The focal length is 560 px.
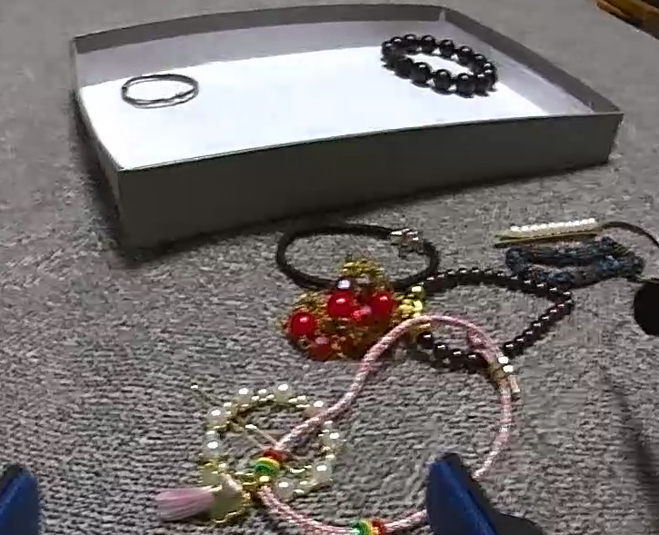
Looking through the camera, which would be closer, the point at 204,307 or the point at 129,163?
the point at 204,307

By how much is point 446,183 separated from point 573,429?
0.133 meters

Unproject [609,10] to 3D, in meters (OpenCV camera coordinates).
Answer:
(0.719, -0.644, 1.171)

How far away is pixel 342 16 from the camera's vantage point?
386 millimetres

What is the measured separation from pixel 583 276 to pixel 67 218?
0.226 meters

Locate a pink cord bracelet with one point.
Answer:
(416, 437)

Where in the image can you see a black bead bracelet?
(438,63)

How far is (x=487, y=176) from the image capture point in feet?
0.891

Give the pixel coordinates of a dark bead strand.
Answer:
[507,319]

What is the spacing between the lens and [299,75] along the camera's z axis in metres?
0.354

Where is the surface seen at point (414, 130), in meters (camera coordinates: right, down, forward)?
(0.037, -0.057, 0.229)

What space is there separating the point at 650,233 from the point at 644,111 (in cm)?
20.0

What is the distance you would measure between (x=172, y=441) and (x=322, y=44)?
1.066ft

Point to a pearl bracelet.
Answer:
(271, 447)

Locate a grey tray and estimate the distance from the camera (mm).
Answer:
(362,179), 235 mm

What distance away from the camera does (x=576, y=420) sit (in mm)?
170

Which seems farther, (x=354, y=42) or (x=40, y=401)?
(x=354, y=42)

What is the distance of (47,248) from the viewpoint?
21.0cm

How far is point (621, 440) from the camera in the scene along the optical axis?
6.63 inches

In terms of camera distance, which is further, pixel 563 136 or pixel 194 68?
pixel 194 68

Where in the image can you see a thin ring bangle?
(158, 90)

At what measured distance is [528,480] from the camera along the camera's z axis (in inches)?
5.98

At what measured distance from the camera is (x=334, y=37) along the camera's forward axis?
0.392m
